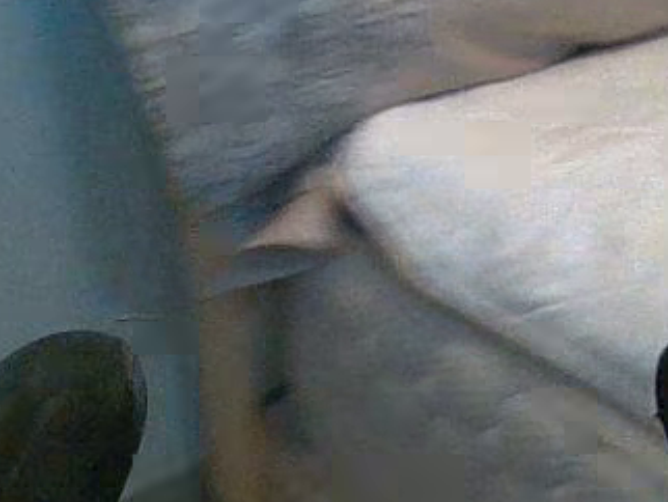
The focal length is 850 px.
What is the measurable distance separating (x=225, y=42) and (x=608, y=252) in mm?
307

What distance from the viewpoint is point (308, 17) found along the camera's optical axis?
63.3 cm

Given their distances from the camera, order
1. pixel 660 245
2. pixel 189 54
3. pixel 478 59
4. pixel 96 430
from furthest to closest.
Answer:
pixel 478 59 → pixel 189 54 → pixel 660 245 → pixel 96 430

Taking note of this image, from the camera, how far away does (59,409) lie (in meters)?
0.079

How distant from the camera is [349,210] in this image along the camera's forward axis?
2.091 feet

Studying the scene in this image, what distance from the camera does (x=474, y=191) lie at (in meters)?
0.581

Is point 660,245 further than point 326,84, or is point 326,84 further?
point 326,84

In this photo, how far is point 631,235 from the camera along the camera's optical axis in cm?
52.7

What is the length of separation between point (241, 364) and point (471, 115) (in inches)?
12.63

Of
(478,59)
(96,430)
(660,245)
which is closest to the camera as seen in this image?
(96,430)

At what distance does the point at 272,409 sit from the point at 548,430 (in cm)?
37.5

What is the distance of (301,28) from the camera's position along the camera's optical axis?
63.3cm

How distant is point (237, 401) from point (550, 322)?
416 mm

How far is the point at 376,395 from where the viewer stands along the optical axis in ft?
2.079

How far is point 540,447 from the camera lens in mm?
503

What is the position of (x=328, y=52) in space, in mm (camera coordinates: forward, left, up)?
(645, 4, 148)

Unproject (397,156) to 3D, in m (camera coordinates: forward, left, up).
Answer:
(0.626, -0.047, 0.068)

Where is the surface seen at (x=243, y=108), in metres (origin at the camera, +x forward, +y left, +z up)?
(0.632, 0.066, 0.104)

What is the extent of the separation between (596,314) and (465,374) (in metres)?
0.096

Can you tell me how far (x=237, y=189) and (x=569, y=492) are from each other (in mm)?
326

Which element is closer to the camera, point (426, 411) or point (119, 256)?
point (426, 411)

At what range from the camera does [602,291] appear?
1.629 feet

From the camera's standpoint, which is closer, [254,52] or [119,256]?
[254,52]
